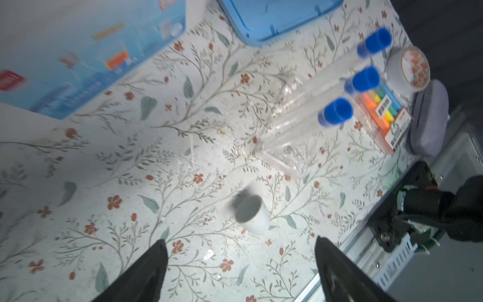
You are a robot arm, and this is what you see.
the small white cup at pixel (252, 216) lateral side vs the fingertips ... Right
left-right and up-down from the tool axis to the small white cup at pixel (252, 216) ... 0.6 in to the right / 3.1 in down
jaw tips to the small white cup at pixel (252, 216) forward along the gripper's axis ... 3.8 in
